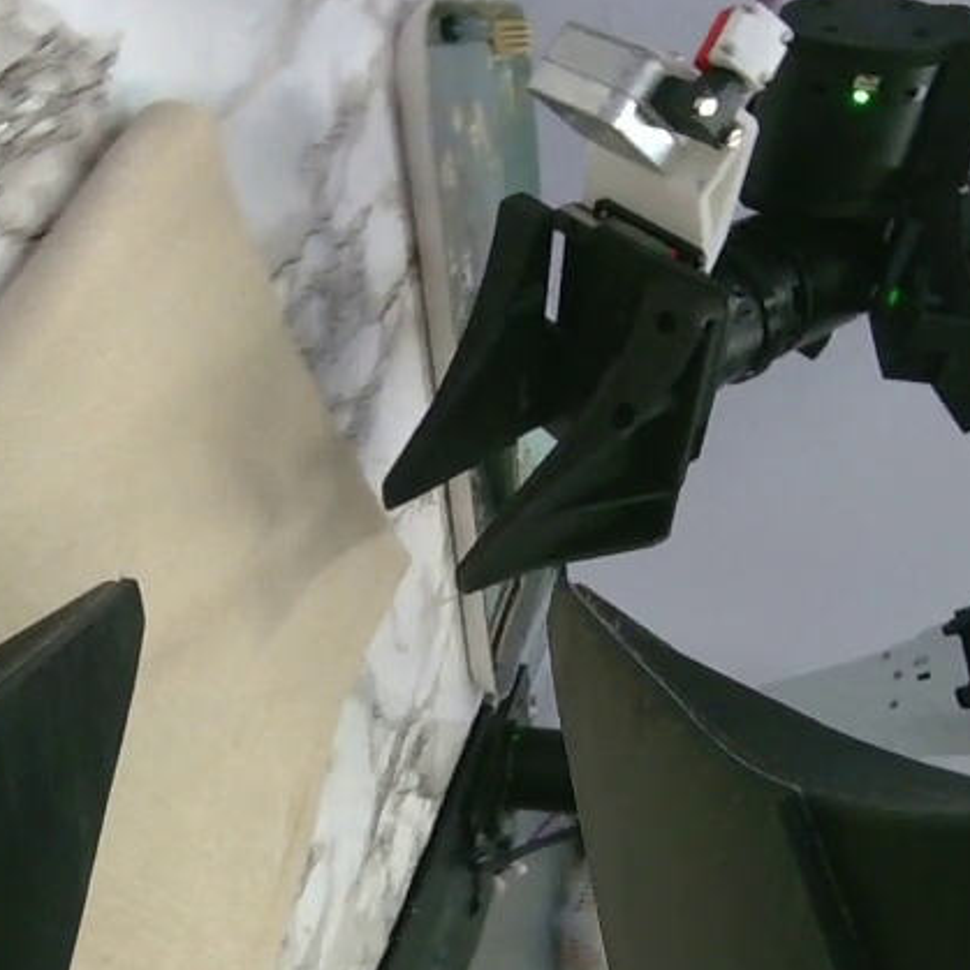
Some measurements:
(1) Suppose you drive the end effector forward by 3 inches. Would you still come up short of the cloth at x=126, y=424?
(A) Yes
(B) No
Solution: (A)
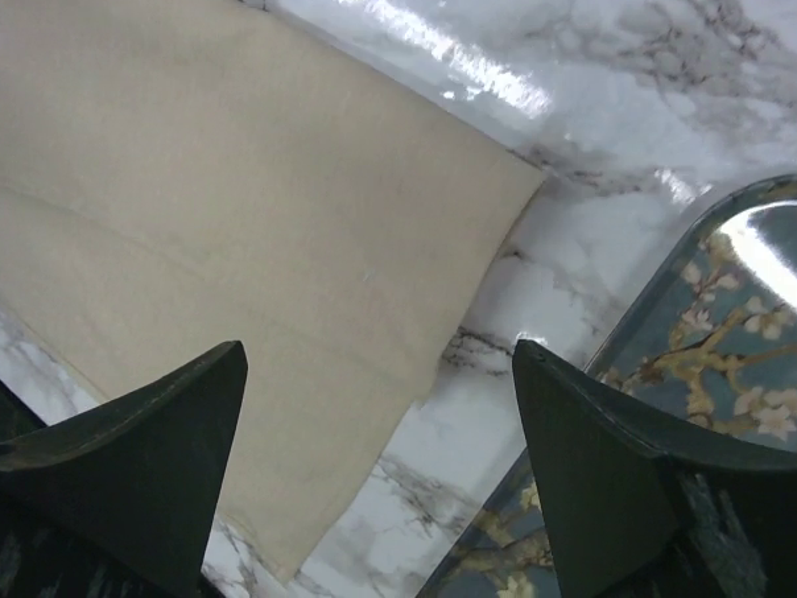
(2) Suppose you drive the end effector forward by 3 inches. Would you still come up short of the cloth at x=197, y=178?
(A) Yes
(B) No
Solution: (A)
